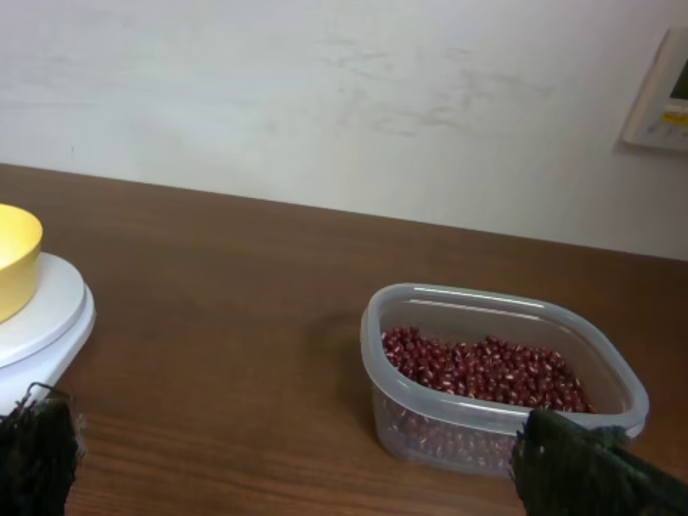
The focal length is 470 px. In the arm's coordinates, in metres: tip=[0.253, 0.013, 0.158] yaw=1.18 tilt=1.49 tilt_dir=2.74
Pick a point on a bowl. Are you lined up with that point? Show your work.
Bowl: at (446, 430)
Going straight down, the gripper lands: below the image
Error right in the image ≈ 0.093 m
Error up in the image ≈ 0.115 m
Image right, in the arm's axes = (cos(yaw), sin(yaw)) = (cos(1.18), sin(1.18)) = (0.381, 0.925)
Image up, in the arm's axes = (-sin(yaw), cos(yaw)) = (-0.925, 0.381)
Move = error right * image right + error up * image up = 0.093 * (0.381, 0.925) + 0.115 * (-0.925, 0.381) = (-0.071, 0.130) m
Goal = tip + move = (0.253, 0.013) + (-0.071, 0.130) = (0.182, 0.143) m
Length of the move = sqrt((-0.071)^2 + 0.130^2) = 0.148 m
Lined up (within 0.02 m)? 0.148 >= 0.02, so no
